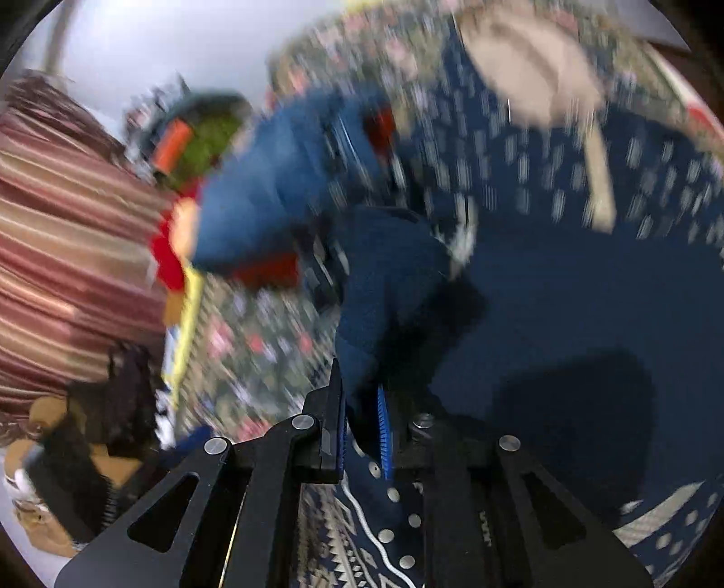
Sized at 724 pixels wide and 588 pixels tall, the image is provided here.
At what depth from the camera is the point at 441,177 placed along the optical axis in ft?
0.570

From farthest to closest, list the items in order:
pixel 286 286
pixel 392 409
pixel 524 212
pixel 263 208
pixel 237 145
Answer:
pixel 237 145
pixel 286 286
pixel 263 208
pixel 524 212
pixel 392 409

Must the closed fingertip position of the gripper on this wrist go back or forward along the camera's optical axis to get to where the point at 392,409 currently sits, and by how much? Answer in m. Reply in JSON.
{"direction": "back", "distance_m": 0.044}

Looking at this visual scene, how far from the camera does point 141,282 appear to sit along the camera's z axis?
1333mm

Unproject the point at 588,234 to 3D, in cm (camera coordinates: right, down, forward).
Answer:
(12.5, -3.4, 10.7)

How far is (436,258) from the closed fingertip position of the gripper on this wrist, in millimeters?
71

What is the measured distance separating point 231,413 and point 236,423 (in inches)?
0.56

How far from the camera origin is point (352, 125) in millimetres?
211

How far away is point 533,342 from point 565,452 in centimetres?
5.7

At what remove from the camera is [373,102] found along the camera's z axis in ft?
0.715

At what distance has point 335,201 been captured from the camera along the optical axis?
0.182 meters

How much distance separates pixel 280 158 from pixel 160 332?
5.448 ft

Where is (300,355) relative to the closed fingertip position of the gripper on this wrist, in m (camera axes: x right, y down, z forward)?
(-0.059, 0.024, 0.164)

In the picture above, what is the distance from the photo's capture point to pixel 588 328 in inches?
3.82

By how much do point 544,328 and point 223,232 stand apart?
10.89 inches

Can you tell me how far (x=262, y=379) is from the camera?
29.0 cm

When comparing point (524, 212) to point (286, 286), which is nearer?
point (524, 212)

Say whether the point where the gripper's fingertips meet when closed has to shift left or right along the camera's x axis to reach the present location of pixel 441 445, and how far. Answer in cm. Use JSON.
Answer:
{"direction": "right", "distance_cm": 2.3}

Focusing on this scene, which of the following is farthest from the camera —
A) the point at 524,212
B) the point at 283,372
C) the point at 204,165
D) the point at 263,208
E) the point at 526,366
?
the point at 204,165

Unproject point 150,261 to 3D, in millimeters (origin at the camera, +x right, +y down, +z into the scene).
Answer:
(-1251, -232, 1376)

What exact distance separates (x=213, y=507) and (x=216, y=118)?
1796mm

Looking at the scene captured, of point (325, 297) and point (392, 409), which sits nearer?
point (392, 409)

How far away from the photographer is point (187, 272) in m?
0.519

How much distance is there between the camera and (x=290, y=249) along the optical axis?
0.818 ft

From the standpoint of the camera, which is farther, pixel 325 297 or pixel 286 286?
pixel 286 286

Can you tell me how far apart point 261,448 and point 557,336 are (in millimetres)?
132

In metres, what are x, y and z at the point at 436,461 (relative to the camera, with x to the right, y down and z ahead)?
(0.021, 0.042, 0.061)
